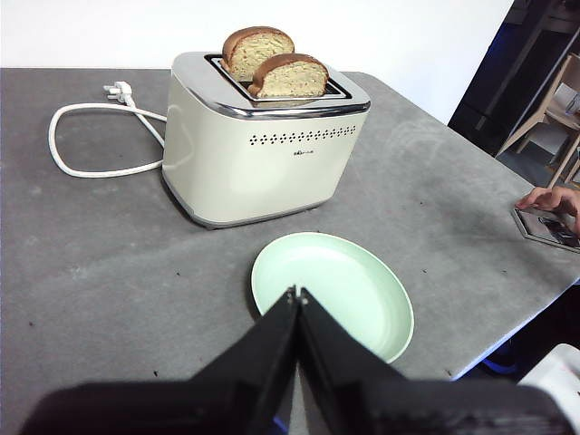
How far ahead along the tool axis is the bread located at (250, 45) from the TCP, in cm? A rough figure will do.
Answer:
43 cm.
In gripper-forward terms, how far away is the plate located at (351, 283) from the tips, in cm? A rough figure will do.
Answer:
35 cm.
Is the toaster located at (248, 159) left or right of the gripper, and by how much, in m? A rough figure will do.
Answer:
0.05 m left.
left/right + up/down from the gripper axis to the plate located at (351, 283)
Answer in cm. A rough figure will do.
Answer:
7 cm right; 19 cm down.
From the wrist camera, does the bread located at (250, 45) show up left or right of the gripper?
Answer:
Left.
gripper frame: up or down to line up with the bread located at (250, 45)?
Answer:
Up.
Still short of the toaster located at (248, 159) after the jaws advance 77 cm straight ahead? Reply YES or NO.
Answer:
NO.
